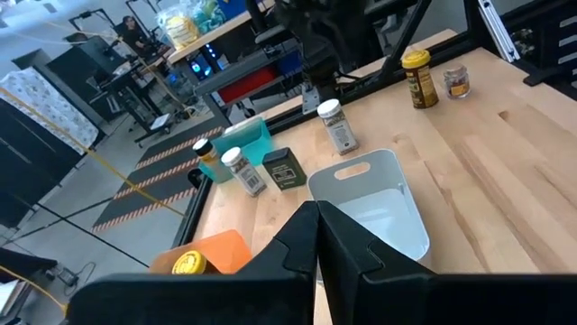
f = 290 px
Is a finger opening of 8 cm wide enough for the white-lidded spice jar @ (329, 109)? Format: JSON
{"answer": true}
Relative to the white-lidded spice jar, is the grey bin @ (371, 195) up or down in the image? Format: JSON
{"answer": "down"}
